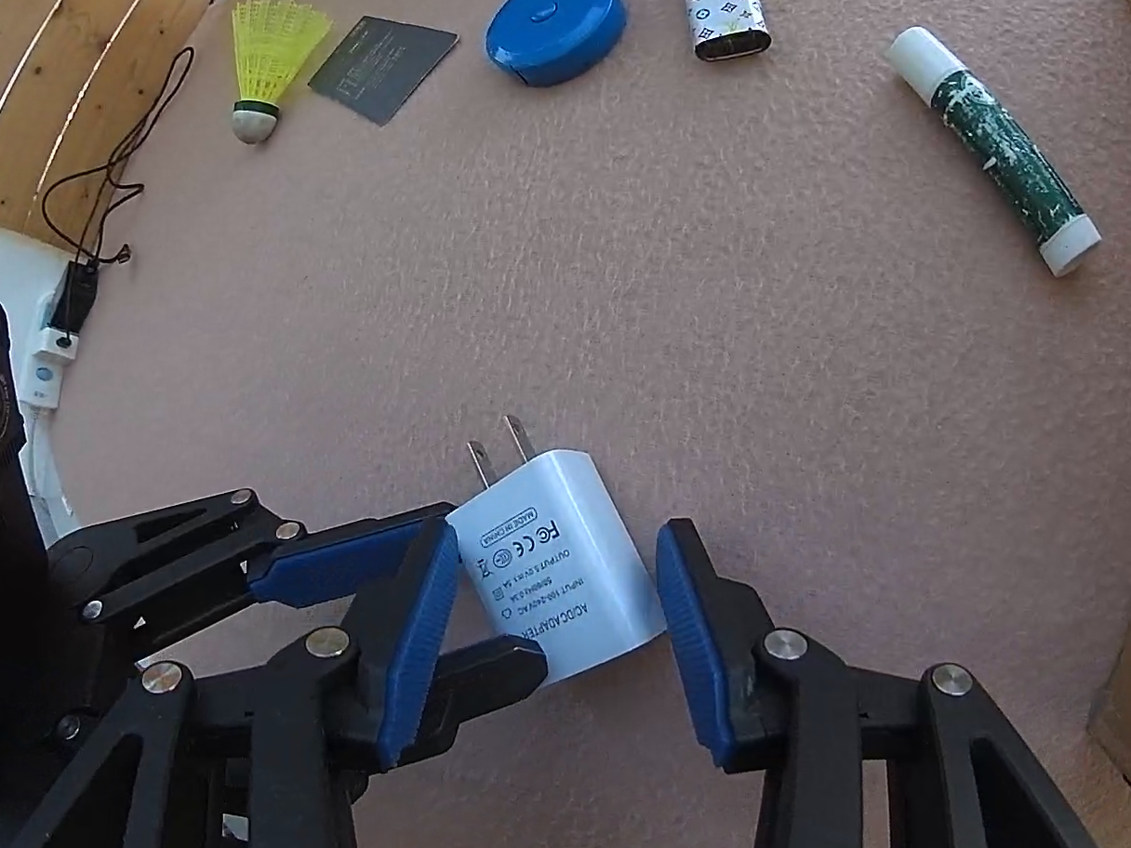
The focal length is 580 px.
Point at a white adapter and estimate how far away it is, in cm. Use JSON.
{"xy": [553, 564], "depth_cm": 11.8}
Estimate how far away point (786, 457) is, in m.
0.119
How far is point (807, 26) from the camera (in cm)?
13.2
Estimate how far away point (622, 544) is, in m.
0.122
